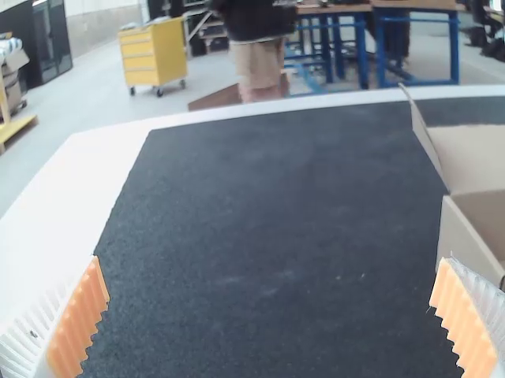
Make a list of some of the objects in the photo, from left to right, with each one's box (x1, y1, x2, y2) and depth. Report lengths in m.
1. black cabinet: [0, 0, 73, 88]; 5.732 m
2. yellow drawer cabinet: [118, 17, 187, 97]; 4.424 m
3. open cardboard box: [188, 69, 292, 111]; 3.048 m
4. open cardboard box: [404, 88, 505, 290]; 0.408 m

